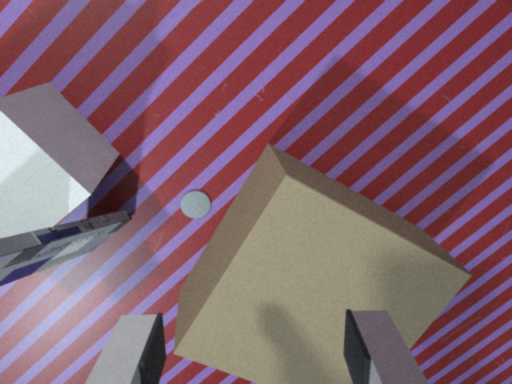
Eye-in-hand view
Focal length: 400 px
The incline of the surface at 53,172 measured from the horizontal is 0 deg.
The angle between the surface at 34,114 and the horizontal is 90 deg.
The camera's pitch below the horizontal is 67 deg.
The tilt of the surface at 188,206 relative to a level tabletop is 0 deg.
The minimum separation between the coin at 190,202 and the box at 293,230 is 13 millimeters.
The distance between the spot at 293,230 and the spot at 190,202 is 101 millimeters.
